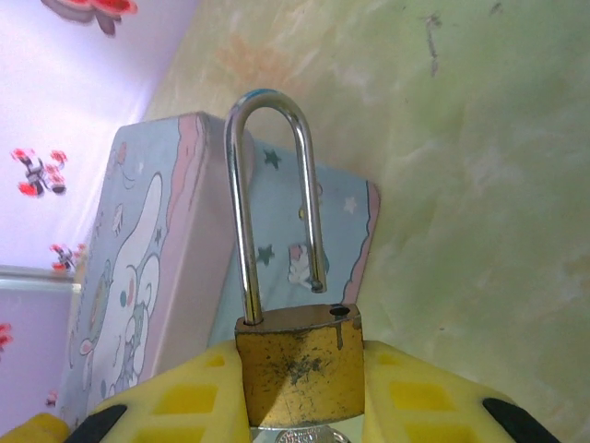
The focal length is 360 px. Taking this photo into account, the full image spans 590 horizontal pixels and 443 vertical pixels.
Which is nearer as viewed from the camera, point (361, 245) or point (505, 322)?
point (505, 322)

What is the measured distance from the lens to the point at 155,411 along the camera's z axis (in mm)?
64

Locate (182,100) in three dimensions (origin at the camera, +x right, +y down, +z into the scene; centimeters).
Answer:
(-11.6, -12.3, 36.2)

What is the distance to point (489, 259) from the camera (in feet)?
0.344

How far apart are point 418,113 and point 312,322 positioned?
9.2 cm

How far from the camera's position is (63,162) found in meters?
0.530

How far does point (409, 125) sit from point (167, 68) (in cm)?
41.0

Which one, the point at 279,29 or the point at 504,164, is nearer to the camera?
the point at 504,164

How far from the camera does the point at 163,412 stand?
0.066 m

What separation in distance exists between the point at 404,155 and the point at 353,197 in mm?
25

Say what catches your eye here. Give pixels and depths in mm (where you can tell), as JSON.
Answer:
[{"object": "padlock", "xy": [295, 361], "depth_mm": 79}, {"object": "key", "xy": [292, 434]}, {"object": "worktop", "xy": [461, 185], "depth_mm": 116}, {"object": "cartoon tin", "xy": [139, 278], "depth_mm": 119}]

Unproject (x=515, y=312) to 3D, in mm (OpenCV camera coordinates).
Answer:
(60, 25, 97)

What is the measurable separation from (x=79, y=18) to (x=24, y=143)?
0.685 ft

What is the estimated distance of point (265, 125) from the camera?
0.220 metres

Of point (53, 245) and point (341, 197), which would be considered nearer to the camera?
point (341, 197)

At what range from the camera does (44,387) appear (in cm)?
65.7

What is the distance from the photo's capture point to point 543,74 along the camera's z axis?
0.102 m

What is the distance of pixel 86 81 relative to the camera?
1.440ft
